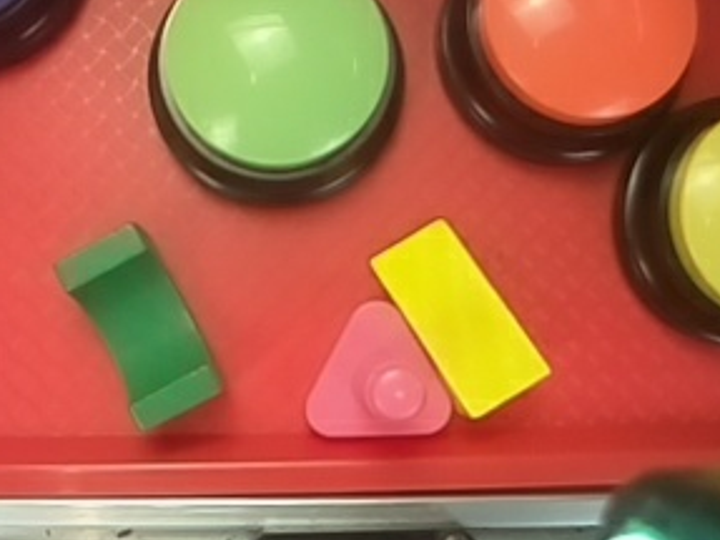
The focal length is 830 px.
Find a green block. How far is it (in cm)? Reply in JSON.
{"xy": [141, 327], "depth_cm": 26.2}
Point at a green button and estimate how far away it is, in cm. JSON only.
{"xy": [274, 61], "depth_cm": 25.4}
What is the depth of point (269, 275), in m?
0.282
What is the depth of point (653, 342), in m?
0.284
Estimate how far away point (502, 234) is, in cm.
28.5
